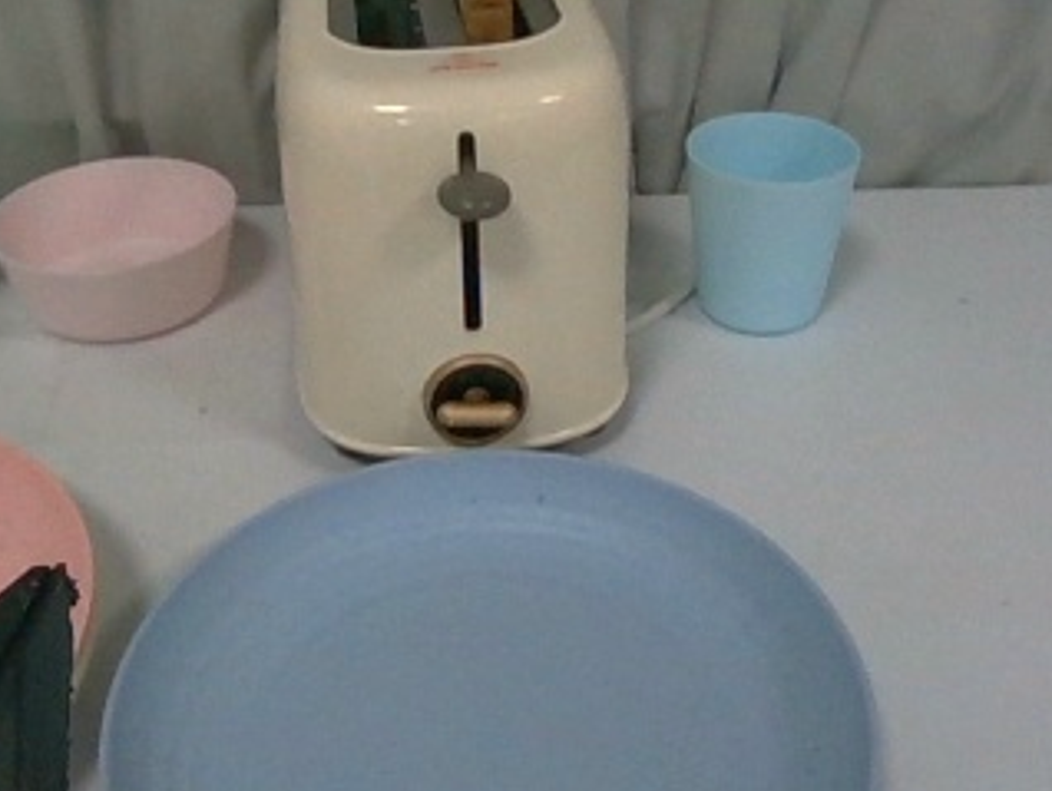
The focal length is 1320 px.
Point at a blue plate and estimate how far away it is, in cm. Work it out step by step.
Position in the image: (491, 746)
Edge pixels: (100, 754), (875, 754)
Size in pixels = 875 - 100 = 775 px
Real size ≈ 22.3 cm
Depth = focal length × real size / size in pixels = 1320 × 22.3 / 775 = 38.0 cm
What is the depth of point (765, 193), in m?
0.557
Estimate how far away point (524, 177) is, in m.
0.462
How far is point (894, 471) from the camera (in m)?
0.519
